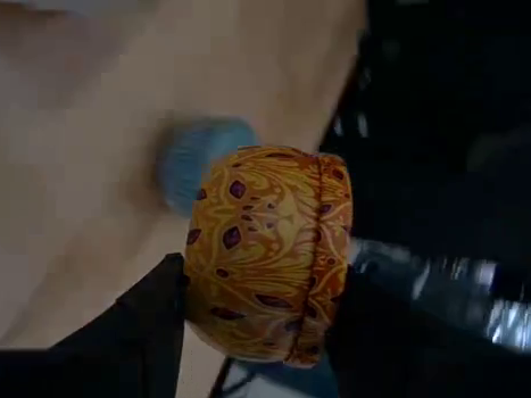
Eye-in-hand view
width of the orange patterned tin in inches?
1.6 inches
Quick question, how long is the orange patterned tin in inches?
2.3 inches
